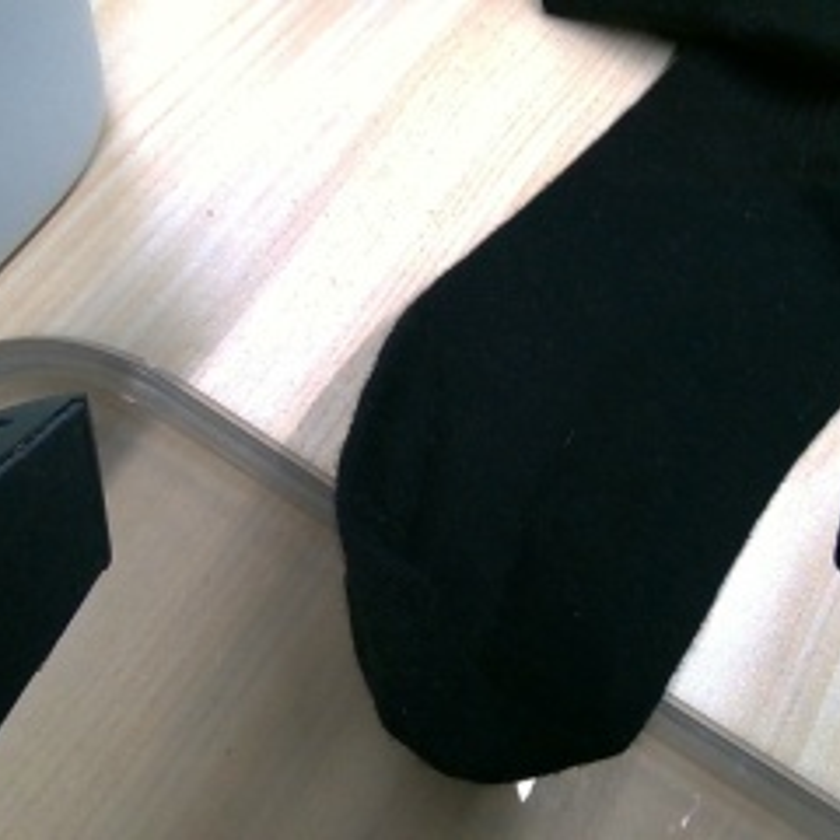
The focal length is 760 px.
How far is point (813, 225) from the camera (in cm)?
18.1
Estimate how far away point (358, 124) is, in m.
0.172
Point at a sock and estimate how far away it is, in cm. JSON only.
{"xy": [617, 369], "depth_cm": 16.2}
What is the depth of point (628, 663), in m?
0.142
